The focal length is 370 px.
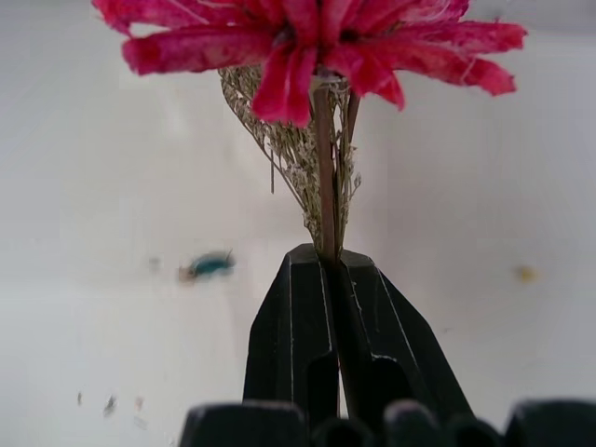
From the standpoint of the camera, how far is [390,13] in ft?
0.234

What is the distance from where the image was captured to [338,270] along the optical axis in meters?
0.081

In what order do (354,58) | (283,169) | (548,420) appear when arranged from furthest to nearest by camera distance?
(283,169), (354,58), (548,420)

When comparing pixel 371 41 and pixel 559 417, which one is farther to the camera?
pixel 371 41

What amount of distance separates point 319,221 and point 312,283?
0.053 feet

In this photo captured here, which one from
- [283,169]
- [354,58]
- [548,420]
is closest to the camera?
[548,420]

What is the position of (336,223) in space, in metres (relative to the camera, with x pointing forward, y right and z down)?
(0.083, 0.010, 0.000)

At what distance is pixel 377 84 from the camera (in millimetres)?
65

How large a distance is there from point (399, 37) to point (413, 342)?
58 millimetres

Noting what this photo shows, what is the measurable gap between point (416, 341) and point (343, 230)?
0.099 feet

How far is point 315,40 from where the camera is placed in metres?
0.070

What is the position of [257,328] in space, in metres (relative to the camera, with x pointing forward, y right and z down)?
(0.067, -0.007, 0.019)

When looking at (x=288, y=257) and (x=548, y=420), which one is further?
(x=288, y=257)

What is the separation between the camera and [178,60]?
2.49 inches

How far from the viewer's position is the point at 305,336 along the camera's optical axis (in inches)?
2.47

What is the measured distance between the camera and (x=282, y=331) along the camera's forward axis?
0.211 ft

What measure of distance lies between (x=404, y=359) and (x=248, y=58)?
6.2 centimetres

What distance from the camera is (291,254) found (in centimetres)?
8.4

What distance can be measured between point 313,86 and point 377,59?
0.047 ft

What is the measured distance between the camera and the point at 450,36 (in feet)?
0.240

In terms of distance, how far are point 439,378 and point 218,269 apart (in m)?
0.125

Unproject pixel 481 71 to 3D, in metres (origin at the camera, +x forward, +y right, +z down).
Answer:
(0.069, 0.036, -0.029)

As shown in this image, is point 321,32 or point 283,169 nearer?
point 321,32
